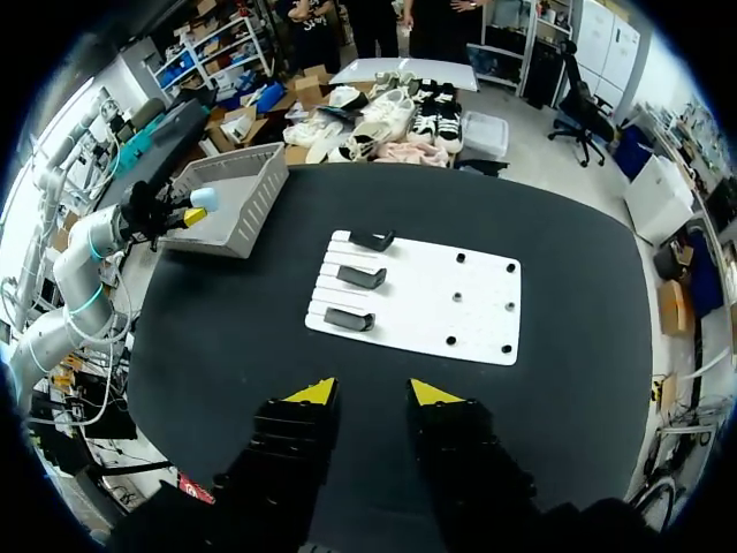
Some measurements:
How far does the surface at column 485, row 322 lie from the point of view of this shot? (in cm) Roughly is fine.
30 cm.

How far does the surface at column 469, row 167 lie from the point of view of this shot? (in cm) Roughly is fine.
108 cm.

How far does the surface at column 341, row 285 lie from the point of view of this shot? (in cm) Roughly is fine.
35 cm.

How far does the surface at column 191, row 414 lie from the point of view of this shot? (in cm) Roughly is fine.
30 cm.

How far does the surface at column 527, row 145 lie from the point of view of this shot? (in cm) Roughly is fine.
145 cm.

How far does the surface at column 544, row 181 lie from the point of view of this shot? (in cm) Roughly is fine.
130 cm.

